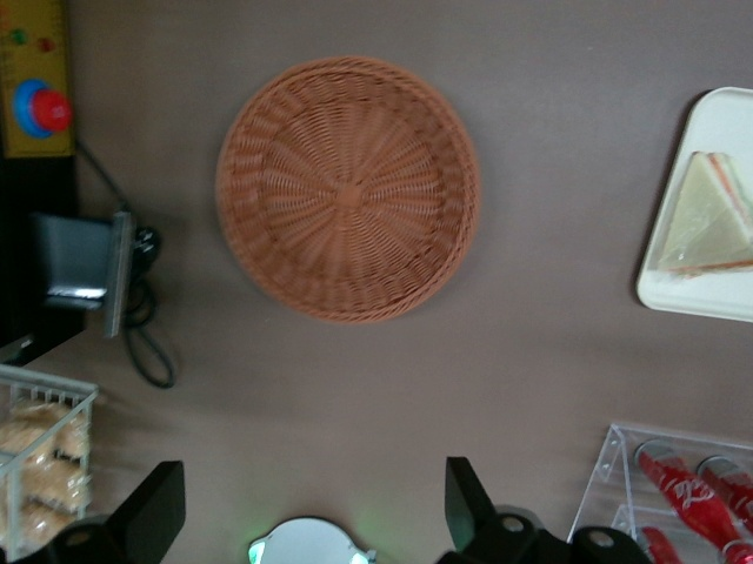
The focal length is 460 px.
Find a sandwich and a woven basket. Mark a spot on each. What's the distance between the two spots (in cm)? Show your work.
Sandwich: pixel (710, 235), depth ≈ 55.7 cm
Woven basket: pixel (348, 169), depth ≈ 53.7 cm
Gap across the image ≈ 44.8 cm
Depth gap = 55.7 - 53.7 = 2.0 cm
Total distance = √(gap across the image² + depth gap²) = √(44.8² + 2.0²) = 44.8 cm
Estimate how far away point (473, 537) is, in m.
0.107
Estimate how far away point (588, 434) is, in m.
0.648
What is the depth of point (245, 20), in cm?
50.8
